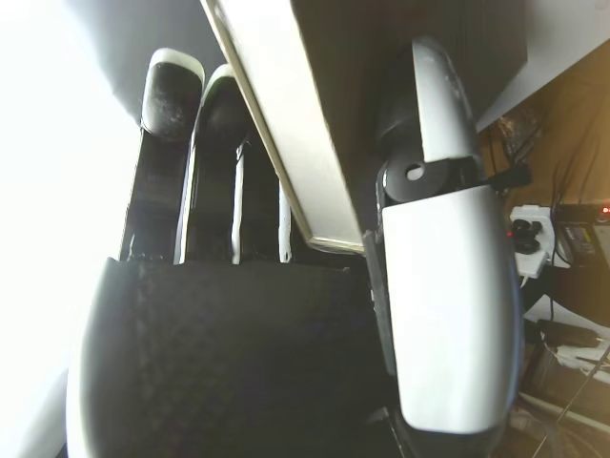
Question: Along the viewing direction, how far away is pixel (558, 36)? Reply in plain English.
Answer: I'd say 39.7 cm.

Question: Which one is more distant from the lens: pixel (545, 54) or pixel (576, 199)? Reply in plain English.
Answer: Pixel (576, 199) is further.

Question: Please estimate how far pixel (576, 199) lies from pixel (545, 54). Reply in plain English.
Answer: approx 38.0 cm

